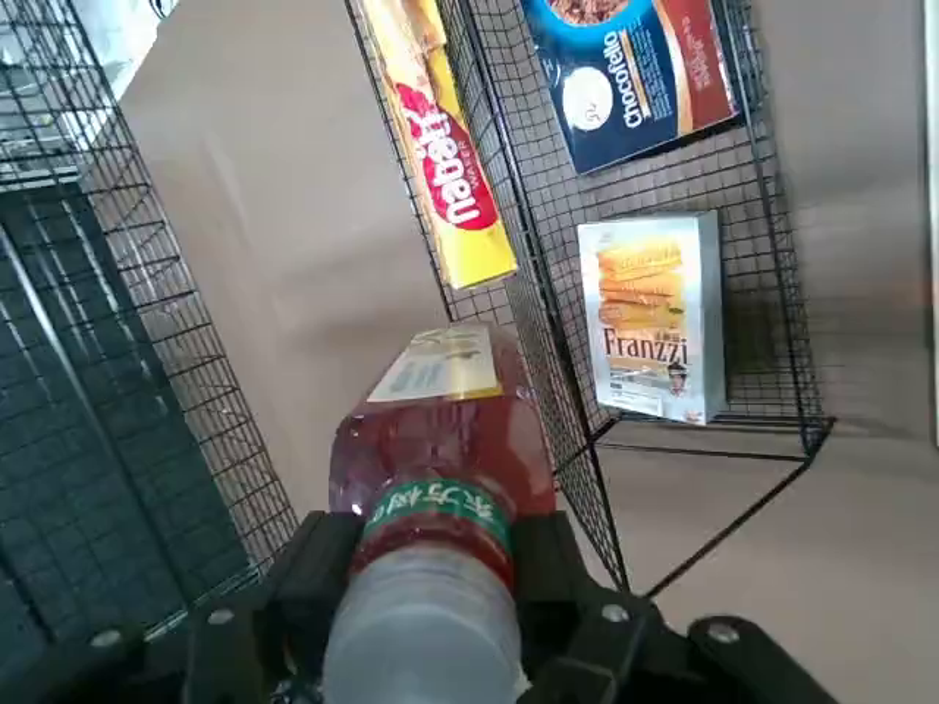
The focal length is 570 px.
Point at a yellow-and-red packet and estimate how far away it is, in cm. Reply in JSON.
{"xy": [437, 154], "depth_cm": 28.4}
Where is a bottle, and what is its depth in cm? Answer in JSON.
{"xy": [442, 442], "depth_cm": 15.4}
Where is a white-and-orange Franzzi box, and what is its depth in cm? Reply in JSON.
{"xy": [653, 314], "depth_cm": 42.6}
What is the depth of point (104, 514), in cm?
145.2
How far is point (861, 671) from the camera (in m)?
0.473
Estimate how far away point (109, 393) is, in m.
1.458
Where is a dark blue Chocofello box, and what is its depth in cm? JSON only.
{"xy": [631, 66], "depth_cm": 35.9}
